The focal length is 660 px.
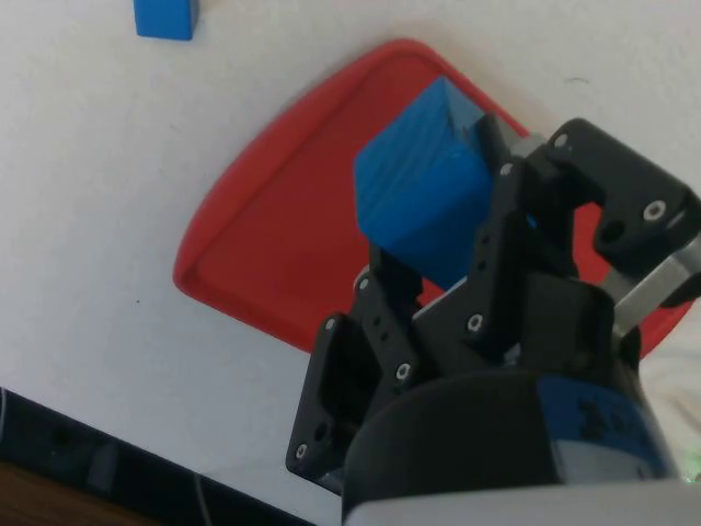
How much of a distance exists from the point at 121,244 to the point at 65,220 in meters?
0.04

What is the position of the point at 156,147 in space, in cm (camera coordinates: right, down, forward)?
(-12.6, -8.2, 42.9)

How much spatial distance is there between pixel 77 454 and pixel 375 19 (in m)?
1.74

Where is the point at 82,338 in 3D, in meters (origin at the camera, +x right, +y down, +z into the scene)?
(-0.224, 0.052, 0.555)

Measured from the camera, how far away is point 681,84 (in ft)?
1.38

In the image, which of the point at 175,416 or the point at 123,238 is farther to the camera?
the point at 175,416

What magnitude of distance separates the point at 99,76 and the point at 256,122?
9.4 centimetres

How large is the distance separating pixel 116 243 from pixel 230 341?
0.442ft

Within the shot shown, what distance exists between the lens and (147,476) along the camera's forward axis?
5.858 ft

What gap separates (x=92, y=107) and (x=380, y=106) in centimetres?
17.5

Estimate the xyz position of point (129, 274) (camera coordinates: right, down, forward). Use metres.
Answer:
(-0.169, 0.000, 0.507)

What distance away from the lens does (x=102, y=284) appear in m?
0.51

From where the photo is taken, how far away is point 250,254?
495 millimetres

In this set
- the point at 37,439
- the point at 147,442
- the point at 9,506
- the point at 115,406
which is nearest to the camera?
the point at 115,406

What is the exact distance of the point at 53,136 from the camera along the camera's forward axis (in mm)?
418

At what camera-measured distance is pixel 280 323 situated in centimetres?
55.2

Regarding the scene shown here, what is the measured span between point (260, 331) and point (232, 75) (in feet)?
0.78

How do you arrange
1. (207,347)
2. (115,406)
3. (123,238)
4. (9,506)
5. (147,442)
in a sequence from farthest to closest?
(9,506) > (147,442) > (115,406) > (207,347) > (123,238)

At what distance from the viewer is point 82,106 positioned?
1.330 feet

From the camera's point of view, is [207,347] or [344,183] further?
[207,347]

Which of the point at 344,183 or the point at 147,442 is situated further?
the point at 147,442

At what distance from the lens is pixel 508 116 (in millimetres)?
416

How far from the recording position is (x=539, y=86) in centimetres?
41.5
